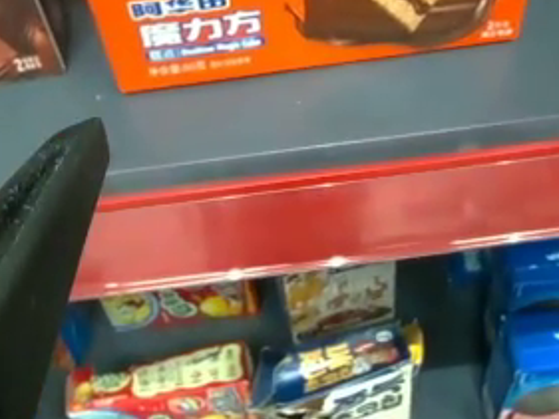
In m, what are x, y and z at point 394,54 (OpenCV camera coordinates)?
(0.051, -0.068, 0.282)

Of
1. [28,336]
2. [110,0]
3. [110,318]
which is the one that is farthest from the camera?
[110,318]

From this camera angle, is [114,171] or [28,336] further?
[114,171]

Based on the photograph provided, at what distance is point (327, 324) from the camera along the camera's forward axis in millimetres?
639

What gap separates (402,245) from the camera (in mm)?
259

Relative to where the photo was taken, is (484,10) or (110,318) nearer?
(484,10)

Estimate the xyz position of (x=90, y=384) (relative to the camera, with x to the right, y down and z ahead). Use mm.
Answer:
(-157, 146, 562)

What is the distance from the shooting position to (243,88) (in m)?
0.280

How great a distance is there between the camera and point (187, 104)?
27.7 centimetres

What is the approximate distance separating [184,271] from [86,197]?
5.76 inches

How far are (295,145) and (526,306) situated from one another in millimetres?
361

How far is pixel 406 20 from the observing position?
10.57 inches

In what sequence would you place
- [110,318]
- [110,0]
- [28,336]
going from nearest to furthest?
1. [28,336]
2. [110,0]
3. [110,318]

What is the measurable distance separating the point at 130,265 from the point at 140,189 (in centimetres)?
3.0

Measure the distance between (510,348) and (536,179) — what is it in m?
0.292

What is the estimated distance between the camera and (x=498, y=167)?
248 mm

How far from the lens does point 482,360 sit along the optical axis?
2.071 ft

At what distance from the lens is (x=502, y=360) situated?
1.719ft

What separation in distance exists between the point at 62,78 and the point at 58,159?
201 mm

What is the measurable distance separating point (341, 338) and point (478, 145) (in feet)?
0.887

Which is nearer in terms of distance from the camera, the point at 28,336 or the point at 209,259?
the point at 28,336

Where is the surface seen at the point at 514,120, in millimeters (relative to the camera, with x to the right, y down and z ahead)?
(93, -35, 254)

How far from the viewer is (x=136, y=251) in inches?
10.10
